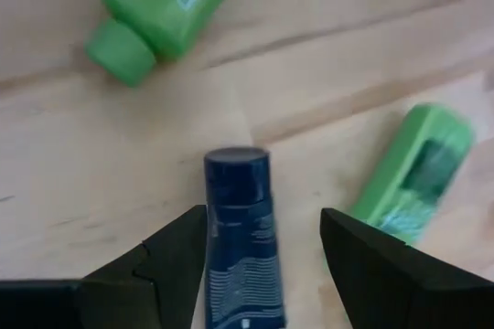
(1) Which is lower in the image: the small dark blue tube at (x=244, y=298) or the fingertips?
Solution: In the image, the small dark blue tube at (x=244, y=298) appears lower than the fingertips.
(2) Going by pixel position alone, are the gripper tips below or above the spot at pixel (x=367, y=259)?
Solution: In the frame, the gripper tips are above the spot at pixel (x=367, y=259).
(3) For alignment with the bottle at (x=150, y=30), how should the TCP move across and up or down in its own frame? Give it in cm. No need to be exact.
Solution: In the gripper frame, pointing the fingers straight at the bottle at (x=150, y=30) calls for a shift of 4 centimeters to the left and 7 centimeters up.
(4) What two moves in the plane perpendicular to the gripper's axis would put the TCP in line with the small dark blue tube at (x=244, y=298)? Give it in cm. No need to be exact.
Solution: The in-plane displacement from the gripper axis to the small dark blue tube at (x=244, y=298) amounts to 1 centimeter to the left and 6 centimeters down.
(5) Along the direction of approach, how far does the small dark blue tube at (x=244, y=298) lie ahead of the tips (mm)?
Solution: To be level with the small dark blue tube at (x=244, y=298), the gripper must still advance 20 millimeters.
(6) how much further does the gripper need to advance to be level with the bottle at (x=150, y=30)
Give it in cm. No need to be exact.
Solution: Measured along the approach axis, the fingertips are short of the bottle at (x=150, y=30) by 2 centimeters.
